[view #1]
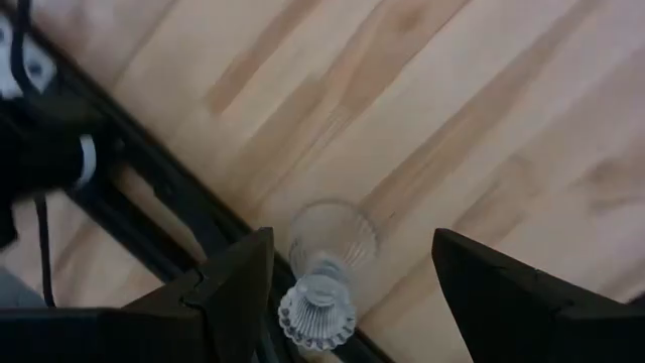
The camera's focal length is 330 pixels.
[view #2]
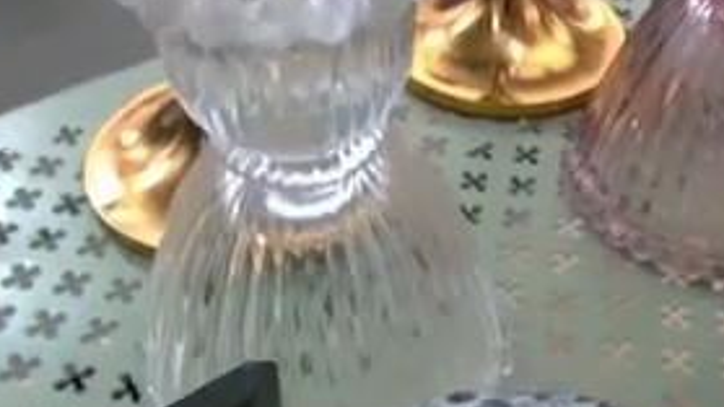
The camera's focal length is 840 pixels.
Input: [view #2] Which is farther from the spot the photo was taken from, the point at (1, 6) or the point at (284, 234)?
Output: The point at (1, 6).
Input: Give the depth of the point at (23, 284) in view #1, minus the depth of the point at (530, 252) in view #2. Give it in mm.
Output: 125 mm.
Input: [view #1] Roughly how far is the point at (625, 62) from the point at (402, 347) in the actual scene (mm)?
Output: About 265 mm.
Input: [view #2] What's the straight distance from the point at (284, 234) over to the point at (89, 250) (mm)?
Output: About 92 mm.
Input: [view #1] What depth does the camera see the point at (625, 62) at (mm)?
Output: About 205 mm.
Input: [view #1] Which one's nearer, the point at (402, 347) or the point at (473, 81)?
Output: The point at (473, 81).
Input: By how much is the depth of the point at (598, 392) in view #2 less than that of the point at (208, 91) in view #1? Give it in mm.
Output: 85 mm.
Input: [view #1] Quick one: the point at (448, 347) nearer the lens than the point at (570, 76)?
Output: No.
